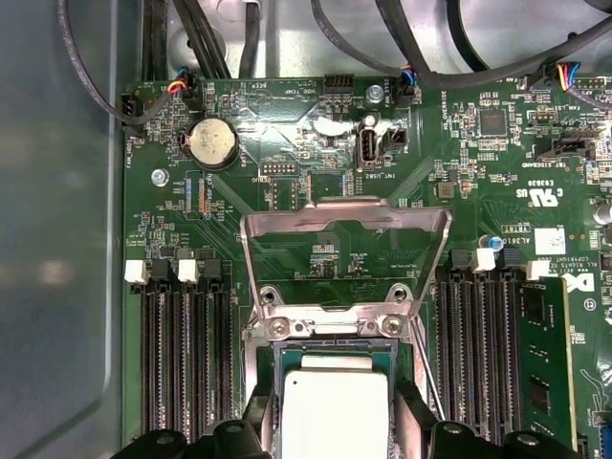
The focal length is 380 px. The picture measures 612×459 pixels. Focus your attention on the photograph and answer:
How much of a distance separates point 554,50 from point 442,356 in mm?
136

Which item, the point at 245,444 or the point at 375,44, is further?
the point at 375,44

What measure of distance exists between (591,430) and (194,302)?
175mm

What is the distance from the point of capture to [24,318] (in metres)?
0.109

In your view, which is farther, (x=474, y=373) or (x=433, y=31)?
(x=433, y=31)

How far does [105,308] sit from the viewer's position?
0.501 feet

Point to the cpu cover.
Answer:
(344, 213)

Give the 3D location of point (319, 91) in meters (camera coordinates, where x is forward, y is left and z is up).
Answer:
(0.167, -0.007, 0.063)

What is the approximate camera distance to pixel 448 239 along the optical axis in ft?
0.543

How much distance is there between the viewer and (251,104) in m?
0.166

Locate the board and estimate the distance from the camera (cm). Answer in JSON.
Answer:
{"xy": [288, 143], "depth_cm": 16.5}

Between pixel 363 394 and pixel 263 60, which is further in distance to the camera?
pixel 263 60

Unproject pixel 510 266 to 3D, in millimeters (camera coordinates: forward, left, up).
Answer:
(145, -79, -12)

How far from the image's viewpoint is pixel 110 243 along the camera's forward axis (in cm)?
15.7

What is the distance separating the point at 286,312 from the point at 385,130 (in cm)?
8.9

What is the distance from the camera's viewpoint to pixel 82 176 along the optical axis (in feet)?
0.460

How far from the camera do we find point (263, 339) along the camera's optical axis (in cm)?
15.8

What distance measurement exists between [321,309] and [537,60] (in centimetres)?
13.8

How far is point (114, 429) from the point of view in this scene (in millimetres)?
154
